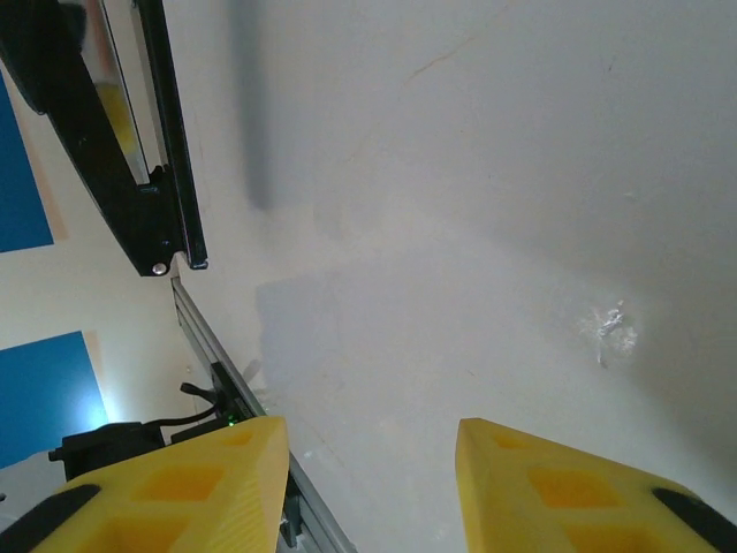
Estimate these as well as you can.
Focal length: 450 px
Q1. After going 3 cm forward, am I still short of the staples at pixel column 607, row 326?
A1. No.

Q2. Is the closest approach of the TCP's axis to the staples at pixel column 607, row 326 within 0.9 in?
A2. No.

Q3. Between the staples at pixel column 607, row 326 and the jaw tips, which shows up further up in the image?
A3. The staples at pixel column 607, row 326.

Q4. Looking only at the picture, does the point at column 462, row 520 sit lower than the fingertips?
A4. Yes.

